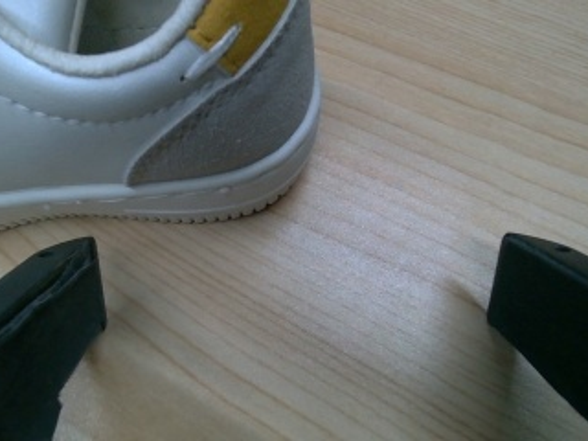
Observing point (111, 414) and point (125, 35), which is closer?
point (111, 414)

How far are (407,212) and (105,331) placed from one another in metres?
0.084

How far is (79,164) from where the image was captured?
0.075m

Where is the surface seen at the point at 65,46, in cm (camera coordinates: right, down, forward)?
(-4.6, -3.5, 7.7)

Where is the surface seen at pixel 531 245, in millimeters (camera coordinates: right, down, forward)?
(44, 5, 78)

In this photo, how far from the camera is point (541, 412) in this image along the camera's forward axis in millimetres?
94

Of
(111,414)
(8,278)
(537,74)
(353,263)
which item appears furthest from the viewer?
(537,74)

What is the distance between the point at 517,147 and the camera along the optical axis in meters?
0.126

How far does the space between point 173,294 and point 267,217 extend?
3.2 centimetres

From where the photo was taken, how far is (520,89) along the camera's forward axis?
0.137 m

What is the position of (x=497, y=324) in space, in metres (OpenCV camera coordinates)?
(0.046, 0.023, 0.094)

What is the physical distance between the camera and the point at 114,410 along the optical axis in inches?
3.38

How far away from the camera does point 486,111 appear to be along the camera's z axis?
0.132m

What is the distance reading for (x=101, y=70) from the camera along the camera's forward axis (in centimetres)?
5.9

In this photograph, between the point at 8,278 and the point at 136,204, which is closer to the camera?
the point at 8,278

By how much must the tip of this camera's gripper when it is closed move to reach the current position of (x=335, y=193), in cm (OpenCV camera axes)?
(1.2, -1.4, 0.2)

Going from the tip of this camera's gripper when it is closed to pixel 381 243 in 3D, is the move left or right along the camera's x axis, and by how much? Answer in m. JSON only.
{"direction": "right", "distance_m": 0.023}

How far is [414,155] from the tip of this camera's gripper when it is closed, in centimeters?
4.5

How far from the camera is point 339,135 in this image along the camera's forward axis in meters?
0.124

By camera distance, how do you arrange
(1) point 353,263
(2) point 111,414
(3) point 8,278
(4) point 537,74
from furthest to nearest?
(4) point 537,74 > (1) point 353,263 > (2) point 111,414 > (3) point 8,278

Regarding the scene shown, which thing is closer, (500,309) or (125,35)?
(500,309)

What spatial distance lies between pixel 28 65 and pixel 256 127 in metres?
0.040

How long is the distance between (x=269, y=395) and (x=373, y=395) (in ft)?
0.078

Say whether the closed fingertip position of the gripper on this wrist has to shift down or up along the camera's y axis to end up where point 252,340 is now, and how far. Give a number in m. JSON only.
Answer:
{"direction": "down", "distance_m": 0.022}

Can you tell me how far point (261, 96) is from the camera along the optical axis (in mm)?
74

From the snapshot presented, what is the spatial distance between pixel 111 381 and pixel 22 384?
37 mm
